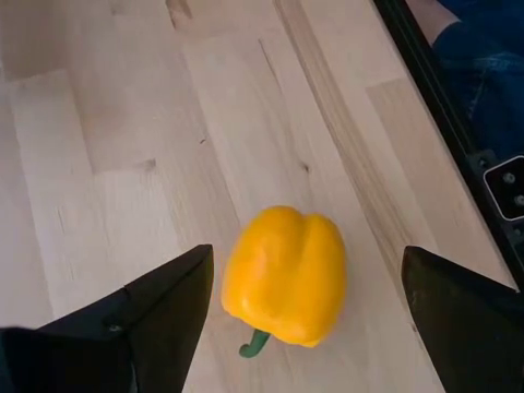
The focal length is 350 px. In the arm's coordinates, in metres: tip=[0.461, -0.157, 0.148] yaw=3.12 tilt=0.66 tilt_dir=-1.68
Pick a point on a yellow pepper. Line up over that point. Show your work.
Yellow pepper: pixel (283, 287)
Going straight down, the gripper lands at: (287, 282)
Error right in the picture ≈ -0.003 m
Error up in the picture ≈ -0.003 m
Picture right, in the arm's axes = (cos(yaw), sin(yaw)) = (cos(3.12), sin(3.12)) = (-1.000, 0.022)
Picture up, in the arm's axes = (-sin(yaw), cos(yaw)) = (-0.022, -1.000)
Move = error right × picture right + error up × picture up = -0.003 × (-1.000, 0.022) + (-0.003) × (-0.022, -1.000) = (0.003, 0.003) m
Goal = tip + move = (0.461, -0.157) + (0.003, 0.003) = (0.464, -0.154) m
Distance to move = √(0.003² + 0.003²) = 0.004 m
Already lined up (within 0.02 m)? 0.004 < 0.02, so yes
